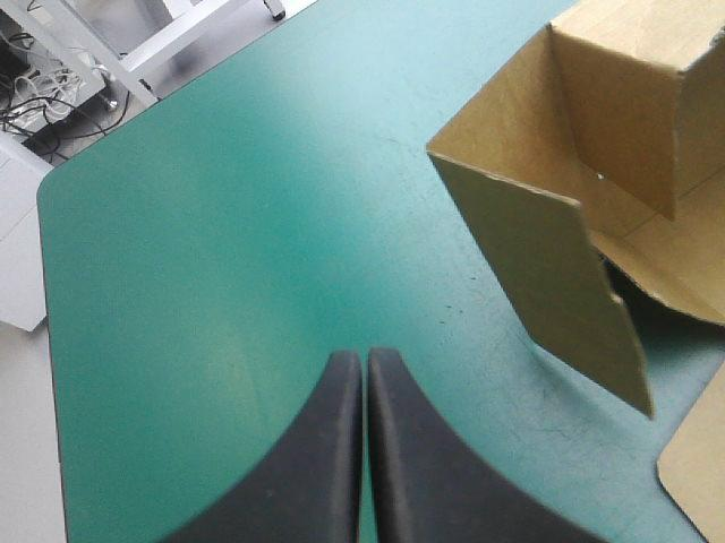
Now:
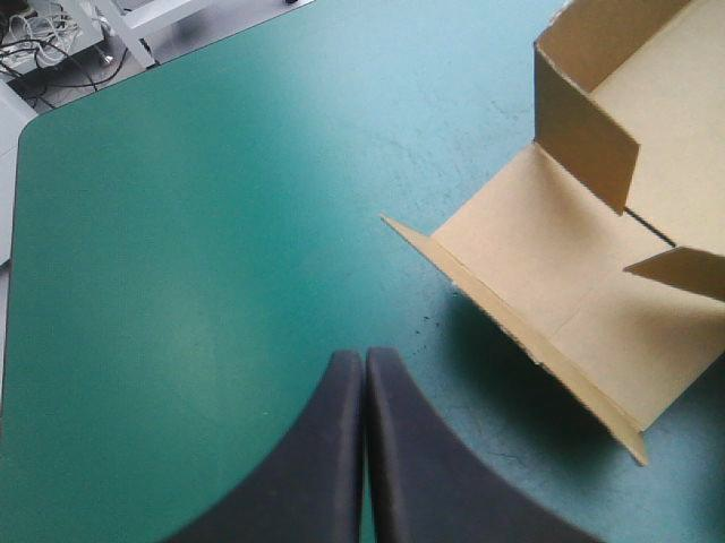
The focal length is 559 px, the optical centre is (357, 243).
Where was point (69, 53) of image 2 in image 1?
[75, 105]
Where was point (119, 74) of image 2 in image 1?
[125, 116]
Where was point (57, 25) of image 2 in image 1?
[59, 80]
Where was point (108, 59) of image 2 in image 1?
[113, 104]
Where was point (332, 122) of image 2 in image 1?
[331, 130]
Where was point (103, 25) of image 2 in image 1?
[103, 72]
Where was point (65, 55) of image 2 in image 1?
[71, 108]
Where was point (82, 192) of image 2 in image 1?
[103, 233]
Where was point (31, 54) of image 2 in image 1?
[39, 112]
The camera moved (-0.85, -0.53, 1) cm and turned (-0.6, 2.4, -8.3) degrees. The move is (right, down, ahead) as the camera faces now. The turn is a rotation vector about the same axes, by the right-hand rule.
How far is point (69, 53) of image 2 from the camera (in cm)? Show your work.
Same point in image 1: (75, 105)
Lens distortion: small
With the camera's turn undone = (75, 105) rotated by (0.6, -2.4, 8.3) degrees = (68, 54)
Parallax in x = 68 - 69 = -1 px, too small to triangulate
Estimated depth: about 215.0 cm
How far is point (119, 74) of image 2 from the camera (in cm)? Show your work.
Same point in image 1: (125, 116)
Lens distortion: small
With the camera's turn undone = (125, 116) rotated by (0.6, -2.4, 8.3) degrees = (118, 73)
Parallax in x = 118 - 119 = -1 px, too small to triangulate
Estimated depth: about 224.2 cm
